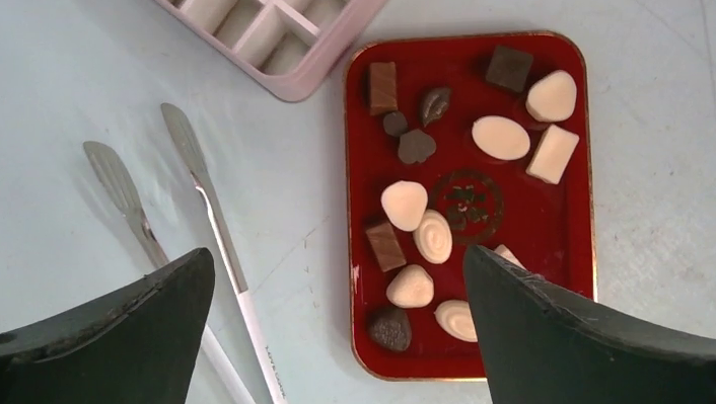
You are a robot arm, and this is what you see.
From the chocolate at pixel (x=433, y=235), how far is the round gold emblem at pixel (x=467, y=202)? Give it in m. Round it. Use a full sentence. distance from the chocolate at pixel (x=433, y=235) to the round gold emblem at pixel (x=467, y=202) is roughly 0.04m
From the red tray at pixel (x=559, y=222), how far is the surface at (x=574, y=393)? Give it in m. Round it. Use a full sentence. distance from the red tray at pixel (x=559, y=222) to the surface at (x=574, y=393) is roughly 0.26m
From the surface at (x=354, y=168), how far is the surface at (x=481, y=114)? Give it in m. Round it. Use a full sentence. distance from the surface at (x=354, y=168) to the surface at (x=481, y=114) is roughly 0.10m
From the surface at (x=131, y=255), how far is the surface at (x=582, y=132)? Give it in m. Round it. Use a full sentence. distance from the surface at (x=131, y=255) to the surface at (x=582, y=132) is roughly 0.35m
From the surface at (x=504, y=33), how far is the surface at (x=209, y=353)? Give it in m. Round it. Use a full sentence. distance from the surface at (x=504, y=33) to the surface at (x=209, y=353) is roughly 0.32m
Let me know the depth of the red tray at pixel (x=559, y=222). Give it in m. Round it. Use a full sentence. The red tray at pixel (x=559, y=222) appears at a camera distance of 0.32m.
Estimate the distance between the camera and the round gold emblem at pixel (x=467, y=202). Give it in m. Round it. Use a full sentence. The z-distance from the camera to the round gold emblem at pixel (x=467, y=202) is 0.32m.
